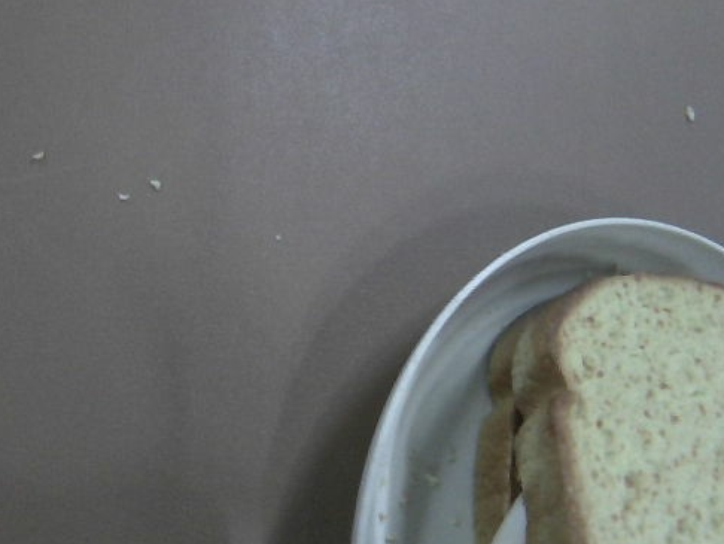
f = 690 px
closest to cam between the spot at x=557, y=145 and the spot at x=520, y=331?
spot at x=520, y=331
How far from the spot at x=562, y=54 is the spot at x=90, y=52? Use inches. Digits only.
6.3
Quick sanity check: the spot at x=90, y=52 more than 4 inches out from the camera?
Yes.
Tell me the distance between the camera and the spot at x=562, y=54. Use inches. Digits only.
9.8
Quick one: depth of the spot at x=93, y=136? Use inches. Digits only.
6.7
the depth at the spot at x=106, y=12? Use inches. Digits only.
7.0
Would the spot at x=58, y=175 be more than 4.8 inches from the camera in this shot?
Yes.
